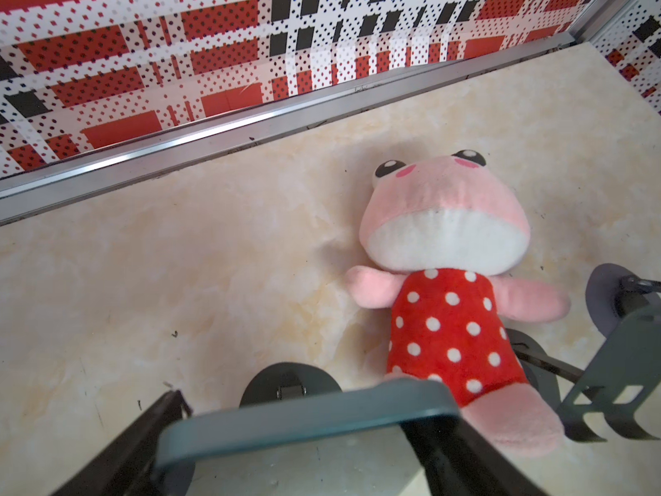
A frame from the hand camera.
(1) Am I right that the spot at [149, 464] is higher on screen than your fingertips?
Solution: No.
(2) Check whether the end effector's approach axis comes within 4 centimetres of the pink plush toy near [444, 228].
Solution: no
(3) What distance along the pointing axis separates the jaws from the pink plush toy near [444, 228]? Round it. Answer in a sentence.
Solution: Only counting the approach direction, the pink plush toy near [444, 228] is forward of the fingertip plane by 11 centimetres.
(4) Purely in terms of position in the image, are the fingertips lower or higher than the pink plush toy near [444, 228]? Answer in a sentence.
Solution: The fingertips are lower in the image.
